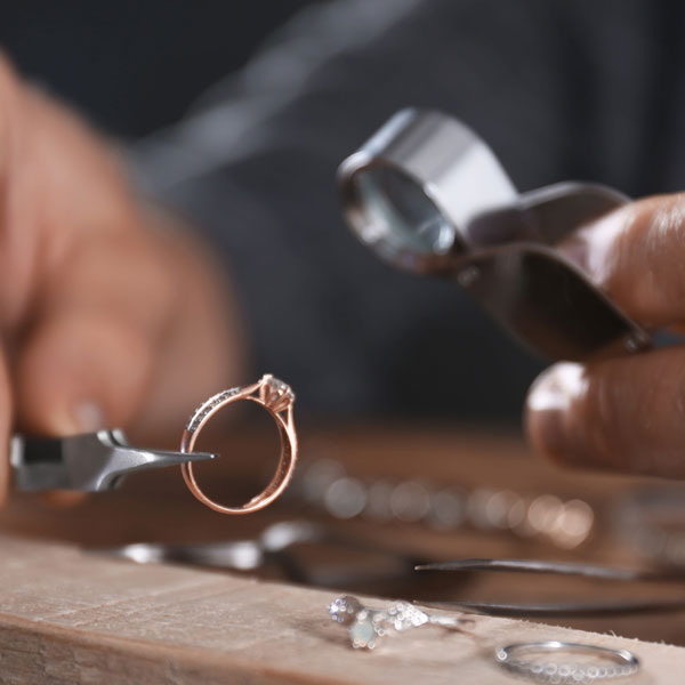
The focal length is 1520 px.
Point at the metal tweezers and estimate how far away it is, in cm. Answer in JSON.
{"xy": [86, 460], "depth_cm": 24.8}
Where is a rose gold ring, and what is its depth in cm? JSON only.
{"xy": [287, 433], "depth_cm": 22.9}
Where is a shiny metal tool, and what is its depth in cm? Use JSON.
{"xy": [484, 233], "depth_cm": 25.7}
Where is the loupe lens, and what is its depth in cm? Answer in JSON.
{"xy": [400, 212], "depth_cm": 27.1}
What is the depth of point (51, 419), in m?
0.30
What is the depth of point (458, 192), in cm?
25.1
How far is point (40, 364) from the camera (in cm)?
32.5
